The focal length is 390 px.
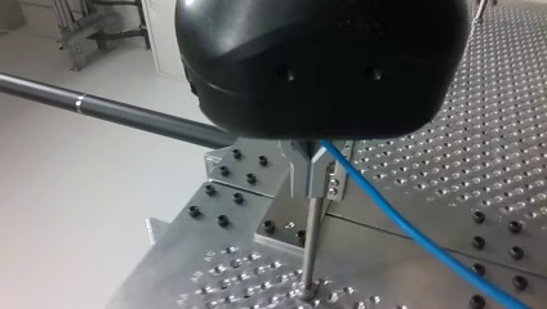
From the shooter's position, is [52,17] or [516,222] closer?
[516,222]

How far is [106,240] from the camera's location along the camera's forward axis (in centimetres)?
120.6

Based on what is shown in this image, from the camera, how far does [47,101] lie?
565 mm

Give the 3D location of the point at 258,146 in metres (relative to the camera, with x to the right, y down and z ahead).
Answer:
(-0.020, -0.019, 0.436)

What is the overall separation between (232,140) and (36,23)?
2.37m

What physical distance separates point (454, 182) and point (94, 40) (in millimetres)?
2104

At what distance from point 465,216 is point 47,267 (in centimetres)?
116.3

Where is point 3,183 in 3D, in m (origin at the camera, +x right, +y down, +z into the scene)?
(-0.965, 0.072, 1.386)

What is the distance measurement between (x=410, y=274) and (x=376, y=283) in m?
0.03

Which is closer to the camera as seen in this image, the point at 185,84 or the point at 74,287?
the point at 74,287

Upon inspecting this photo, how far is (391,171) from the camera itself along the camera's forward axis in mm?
408

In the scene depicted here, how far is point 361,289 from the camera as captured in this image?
0.30 metres

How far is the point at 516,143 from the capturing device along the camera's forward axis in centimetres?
44.6

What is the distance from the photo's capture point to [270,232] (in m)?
0.34

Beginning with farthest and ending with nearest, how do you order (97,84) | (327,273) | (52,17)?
(52,17) → (97,84) → (327,273)

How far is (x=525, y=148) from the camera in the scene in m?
0.44

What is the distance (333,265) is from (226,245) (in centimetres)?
9.1

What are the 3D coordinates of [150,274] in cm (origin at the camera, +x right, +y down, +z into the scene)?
(-9.9, 8.8, 30.9)

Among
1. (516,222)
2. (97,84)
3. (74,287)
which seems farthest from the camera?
(97,84)

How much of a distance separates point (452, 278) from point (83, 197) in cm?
129.6

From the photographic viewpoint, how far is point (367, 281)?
30.7 cm

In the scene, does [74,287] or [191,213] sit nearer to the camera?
[191,213]

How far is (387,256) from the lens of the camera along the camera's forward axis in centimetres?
32.5
